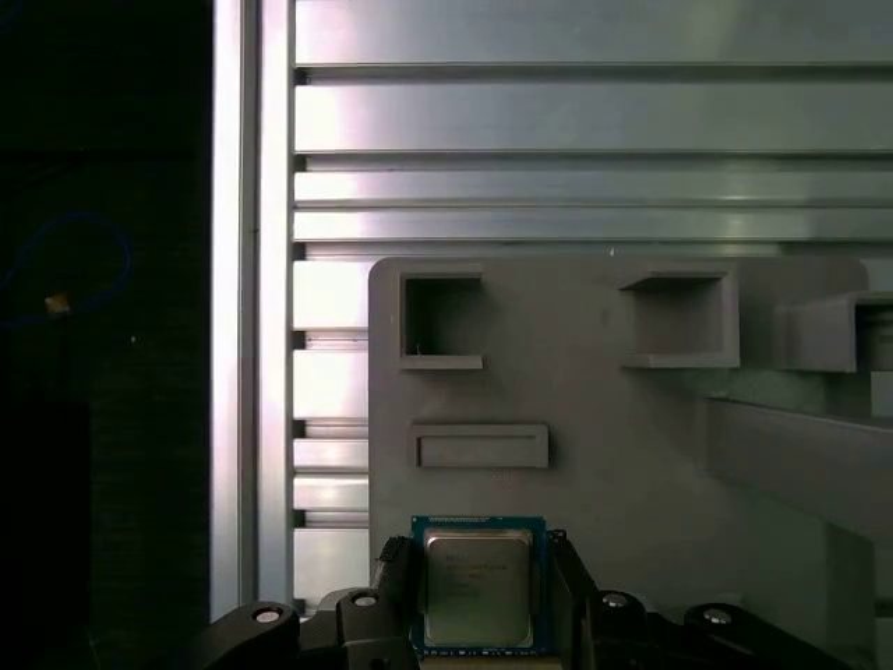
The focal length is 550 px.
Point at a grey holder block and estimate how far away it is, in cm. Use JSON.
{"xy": [842, 334], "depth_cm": 20.0}
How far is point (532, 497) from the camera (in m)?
0.237
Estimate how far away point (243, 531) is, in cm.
24.6
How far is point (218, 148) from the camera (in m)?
0.248
